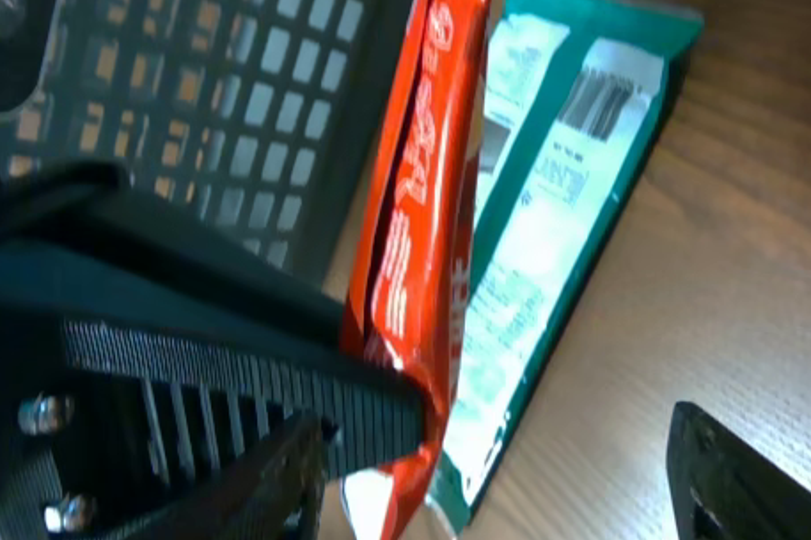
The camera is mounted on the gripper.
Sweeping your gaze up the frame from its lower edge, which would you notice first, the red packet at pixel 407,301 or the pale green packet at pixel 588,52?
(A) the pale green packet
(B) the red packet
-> (B)
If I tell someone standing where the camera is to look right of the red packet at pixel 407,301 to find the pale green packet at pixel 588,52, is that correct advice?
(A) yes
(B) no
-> (A)
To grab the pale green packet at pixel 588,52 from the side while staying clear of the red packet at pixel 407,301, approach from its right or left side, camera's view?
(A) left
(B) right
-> (B)
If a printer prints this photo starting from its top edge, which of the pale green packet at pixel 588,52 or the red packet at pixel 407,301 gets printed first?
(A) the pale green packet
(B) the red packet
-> (A)
